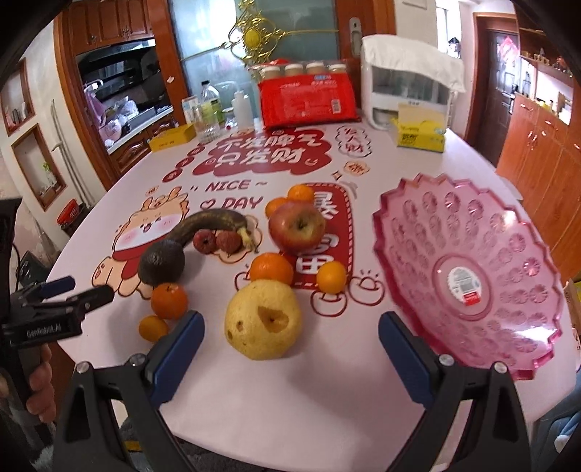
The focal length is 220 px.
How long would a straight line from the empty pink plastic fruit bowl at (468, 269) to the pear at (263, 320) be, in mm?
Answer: ~262 millimeters
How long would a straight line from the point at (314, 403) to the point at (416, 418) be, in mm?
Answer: ~100 millimeters
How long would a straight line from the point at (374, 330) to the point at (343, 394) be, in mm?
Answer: ~71 millimeters
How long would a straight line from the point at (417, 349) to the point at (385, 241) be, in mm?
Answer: ~127 millimeters
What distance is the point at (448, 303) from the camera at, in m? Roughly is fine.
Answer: The camera is 0.20 meters from the point at (448, 303).
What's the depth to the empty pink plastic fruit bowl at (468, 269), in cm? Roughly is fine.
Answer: The empty pink plastic fruit bowl at (468, 269) sits about 22 centimeters away.
